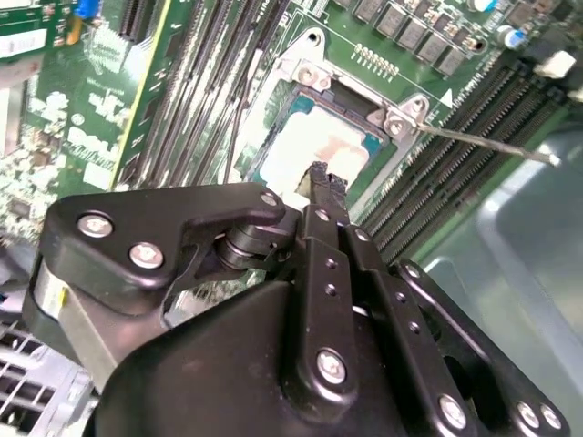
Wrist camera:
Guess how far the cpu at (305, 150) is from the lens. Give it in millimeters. Approximately 171 millimeters.
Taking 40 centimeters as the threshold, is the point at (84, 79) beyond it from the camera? No
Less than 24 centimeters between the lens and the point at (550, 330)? Yes
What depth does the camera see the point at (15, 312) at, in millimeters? Maybe 249 millimeters.
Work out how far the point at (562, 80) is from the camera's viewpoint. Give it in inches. About 6 inches.
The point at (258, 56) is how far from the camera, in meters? The camera is 0.15 meters from the point at (258, 56).
